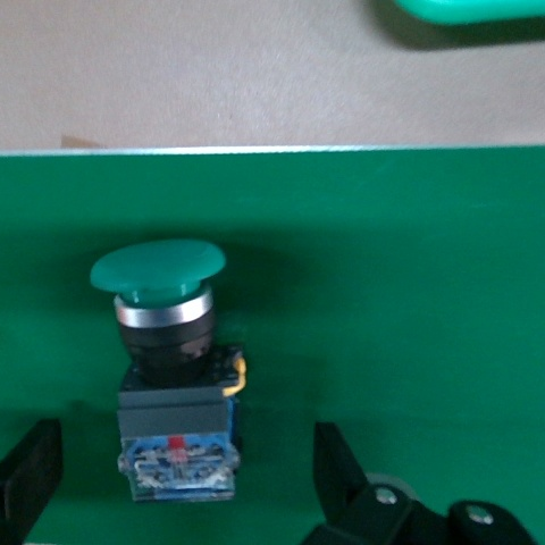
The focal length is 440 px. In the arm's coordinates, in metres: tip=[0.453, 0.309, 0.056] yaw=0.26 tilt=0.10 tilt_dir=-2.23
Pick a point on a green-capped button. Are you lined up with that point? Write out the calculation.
Green-capped button: at (160, 376)
Where the gripper would land: (192, 434)
Error right in the image ≈ -0.004 m
Error up in the image ≈ 0.034 m
Image right, in the arm's axes = (cos(yaw), sin(yaw)) = (cos(0.26), sin(0.26)) = (0.966, 0.257)
Image up, in the arm's axes = (-sin(yaw), cos(yaw)) = (-0.257, 0.966)
Move = error right · image right + error up · image up = -0.004 · (0.966, 0.257) + 0.034 · (-0.257, 0.966) = (-0.013, 0.032) m
New position = tip + move = (0.453, 0.309) + (-0.013, 0.032) = (0.440, 0.341) m
Distance to move = √((-0.013)² + 0.032²) = 0.035 m
Lined up (within 0.02 m)? 0.035 ≥ 0.02, so no
